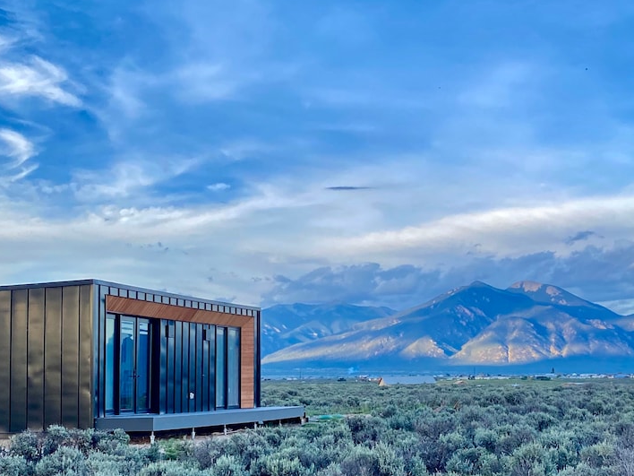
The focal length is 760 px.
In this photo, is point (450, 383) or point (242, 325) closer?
point (242, 325)

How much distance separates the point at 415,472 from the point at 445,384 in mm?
55315

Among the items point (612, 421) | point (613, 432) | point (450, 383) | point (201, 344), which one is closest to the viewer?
point (613, 432)

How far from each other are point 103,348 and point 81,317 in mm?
1058

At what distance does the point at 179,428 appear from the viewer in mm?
20706

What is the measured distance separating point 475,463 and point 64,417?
458 inches

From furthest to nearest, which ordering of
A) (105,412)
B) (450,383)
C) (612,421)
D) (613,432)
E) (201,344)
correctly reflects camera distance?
(450,383)
(201,344)
(105,412)
(612,421)
(613,432)

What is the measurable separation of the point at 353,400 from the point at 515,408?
14886 millimetres

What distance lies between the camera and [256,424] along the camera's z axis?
24.2 meters

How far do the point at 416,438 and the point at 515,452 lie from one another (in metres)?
2.99

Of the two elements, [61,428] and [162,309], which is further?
[162,309]

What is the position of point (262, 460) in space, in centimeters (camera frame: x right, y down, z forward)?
(-81, 336, 1142)

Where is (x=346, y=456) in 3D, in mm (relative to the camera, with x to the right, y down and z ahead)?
(458, 3323, 11340)

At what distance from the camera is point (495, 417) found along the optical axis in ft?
63.5

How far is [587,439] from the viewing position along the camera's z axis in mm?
12765

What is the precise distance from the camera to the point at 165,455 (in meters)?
14.9

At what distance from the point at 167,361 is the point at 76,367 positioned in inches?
161

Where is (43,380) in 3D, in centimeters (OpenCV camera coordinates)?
(-686, 364, 1989)

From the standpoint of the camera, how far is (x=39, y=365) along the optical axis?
1997 centimetres

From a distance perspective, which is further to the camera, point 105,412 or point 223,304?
point 223,304

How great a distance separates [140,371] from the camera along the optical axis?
22.2 m

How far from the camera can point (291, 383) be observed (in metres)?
74.5

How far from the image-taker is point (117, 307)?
68.4 feet
